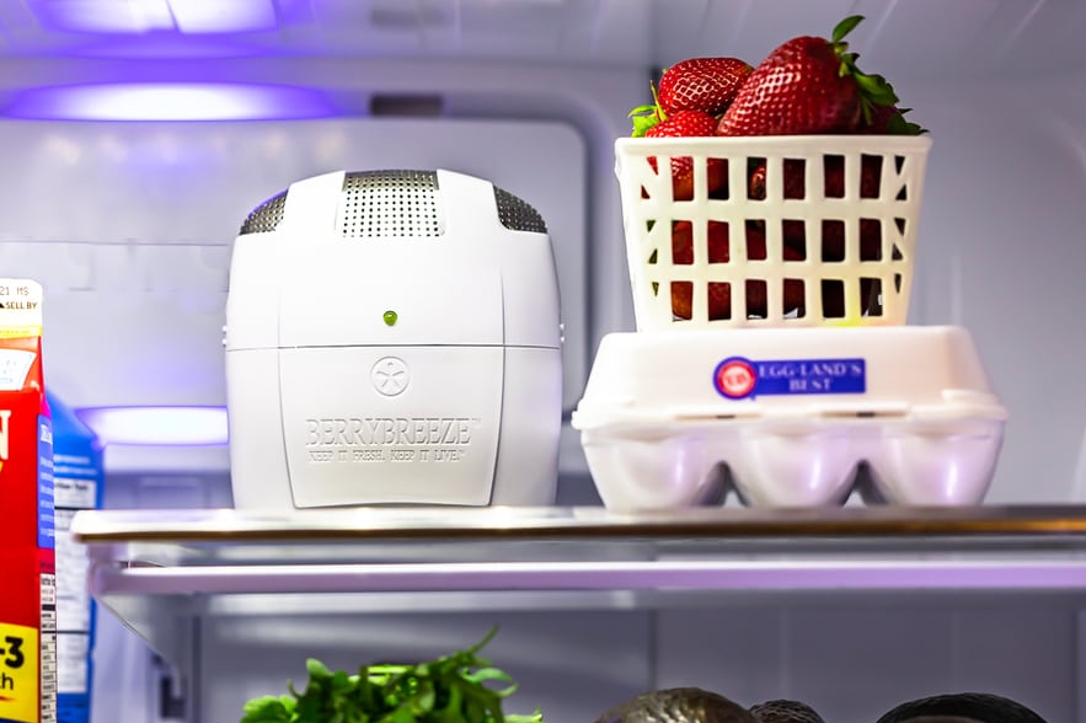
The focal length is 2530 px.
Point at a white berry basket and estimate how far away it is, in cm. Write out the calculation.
Position in the image: (780, 226)
Edges: (622, 231), (918, 226)
Apparent size = sqrt((918 - 622)**2 + (231 - 226)**2) = 296 px
Physical size ~ 10.4 cm
Distance from the camera = focal length * physical size / apparent size = 2530 * 10.4 / 296 = 88.9 cm
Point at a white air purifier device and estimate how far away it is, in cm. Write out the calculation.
Position in the image: (392, 347)
Edges: (301, 507), (487, 182)
Apparent size = sqrt((487 - 301)**2 + (507 - 182)**2) = 374 px
Physical size ~ 14.2 cm
Distance from the camera = focal length * physical size / apparent size = 2530 * 14.2 / 374 = 96.1 cm
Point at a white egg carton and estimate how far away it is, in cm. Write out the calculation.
Position in the image: (788, 418)
Edges: (573, 421), (1006, 414)
Apparent size = sqrt((1006 - 573)**2 + (421 - 414)**2) = 433 px
Physical size ~ 14.7 cm
Distance from the camera = focal length * physical size / apparent size = 2530 * 14.7 / 433 = 85.9 cm
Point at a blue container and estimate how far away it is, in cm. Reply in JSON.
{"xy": [73, 577], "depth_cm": 102.7}
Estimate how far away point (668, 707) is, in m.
0.875
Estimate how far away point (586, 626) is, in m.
1.064
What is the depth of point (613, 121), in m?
1.080
